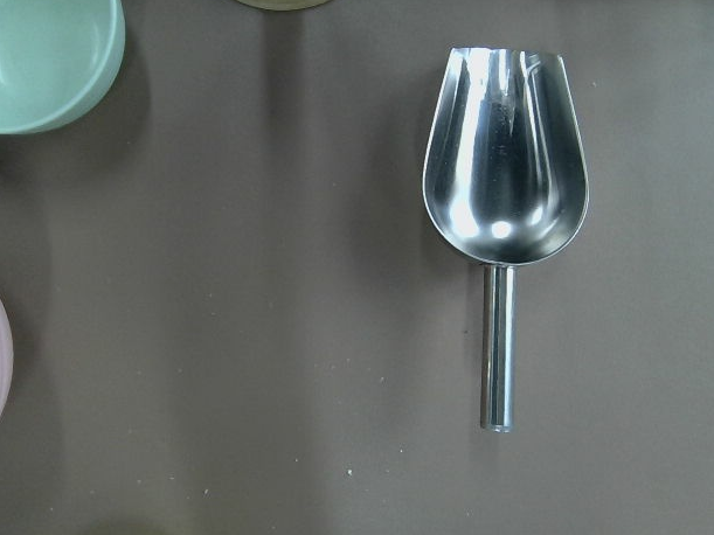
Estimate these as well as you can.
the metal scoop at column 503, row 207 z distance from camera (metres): 0.331
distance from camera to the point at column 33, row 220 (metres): 0.359
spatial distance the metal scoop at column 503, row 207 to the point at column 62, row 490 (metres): 0.345
